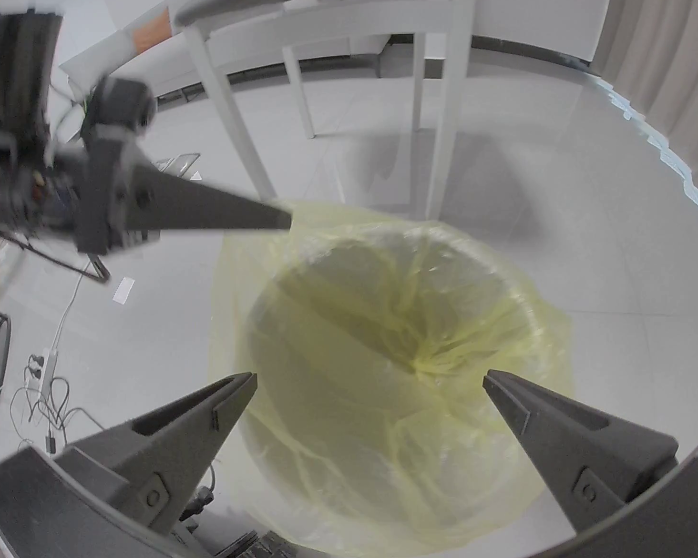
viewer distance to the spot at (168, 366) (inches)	17
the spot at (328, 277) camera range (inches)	9
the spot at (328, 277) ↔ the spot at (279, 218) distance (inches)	4
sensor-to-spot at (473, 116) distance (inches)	26
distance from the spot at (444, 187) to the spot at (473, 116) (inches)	21
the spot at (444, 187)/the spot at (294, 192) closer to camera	spot at (444, 187)
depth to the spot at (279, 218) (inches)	5
